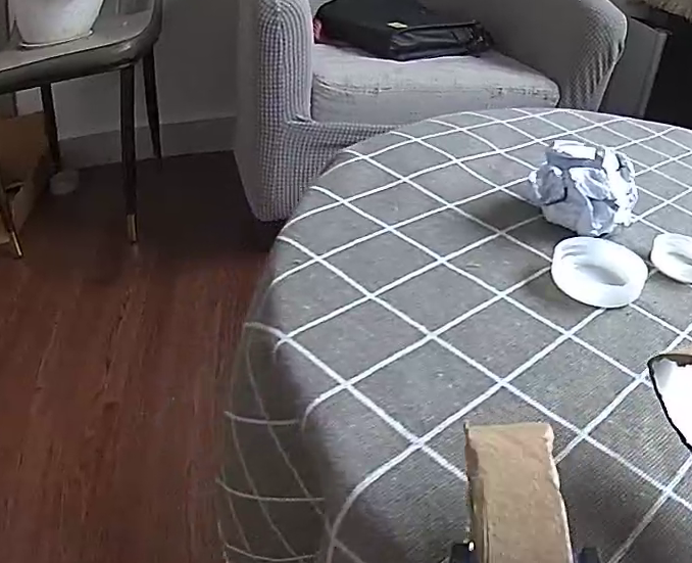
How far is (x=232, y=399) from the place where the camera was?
0.27m

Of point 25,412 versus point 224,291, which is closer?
point 25,412

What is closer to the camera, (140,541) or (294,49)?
(140,541)

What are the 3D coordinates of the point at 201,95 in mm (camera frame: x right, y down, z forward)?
(-411, -507, 1636)

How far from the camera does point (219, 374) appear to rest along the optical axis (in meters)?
0.98

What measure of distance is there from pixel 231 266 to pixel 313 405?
1.07 m

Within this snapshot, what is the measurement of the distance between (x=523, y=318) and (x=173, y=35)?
155.3 cm

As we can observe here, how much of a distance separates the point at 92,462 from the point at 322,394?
76.7 centimetres

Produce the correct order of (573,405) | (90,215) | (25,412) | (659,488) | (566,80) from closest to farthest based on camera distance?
(659,488) < (573,405) < (25,412) < (566,80) < (90,215)

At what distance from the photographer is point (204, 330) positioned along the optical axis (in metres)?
1.07

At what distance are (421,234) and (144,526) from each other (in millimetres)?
638

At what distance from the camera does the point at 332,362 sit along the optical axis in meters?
0.21

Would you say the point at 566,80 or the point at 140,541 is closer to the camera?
the point at 140,541

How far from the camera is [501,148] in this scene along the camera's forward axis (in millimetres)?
374

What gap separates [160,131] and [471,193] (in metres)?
1.52

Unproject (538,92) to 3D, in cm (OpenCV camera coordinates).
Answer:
(34.6, -37.4, 113.5)

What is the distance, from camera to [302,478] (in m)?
0.25

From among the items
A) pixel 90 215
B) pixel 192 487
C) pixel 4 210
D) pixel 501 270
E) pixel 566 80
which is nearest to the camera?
pixel 501 270

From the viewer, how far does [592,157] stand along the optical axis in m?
0.28

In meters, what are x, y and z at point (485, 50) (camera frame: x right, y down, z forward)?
(0.270, -0.509, 1.283)

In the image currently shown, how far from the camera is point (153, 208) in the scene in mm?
1462

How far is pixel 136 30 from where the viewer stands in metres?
1.21

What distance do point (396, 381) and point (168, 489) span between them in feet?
2.25
